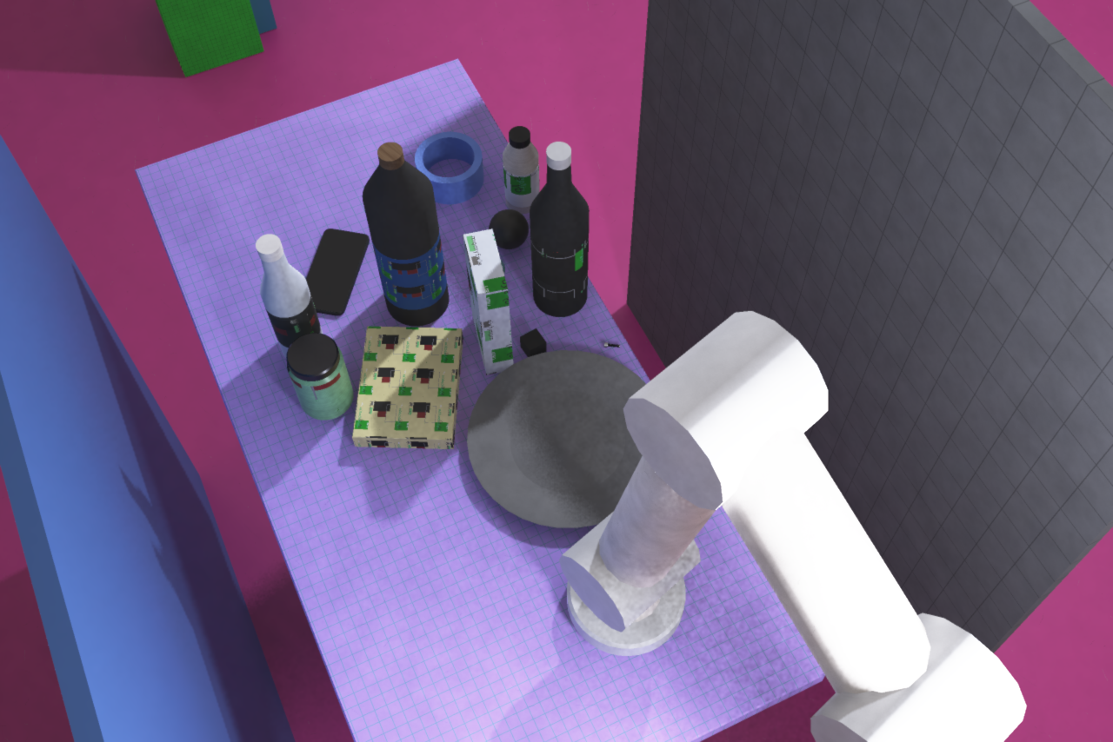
Depth-wise, which is further back, the box near x=489, y=301 or the phone near x=336, y=269?
the phone
What distance separates the bottle near x=559, y=239 from the box near x=489, y=301? Roughly is fine.
12 centimeters
Does the bottle near x=559, y=239 lie farther from the camera than the surface at x=113, y=388?
no
Next, the distance between the phone near x=336, y=269 and the block near x=533, y=343. Roughly is fine.
31 centimeters
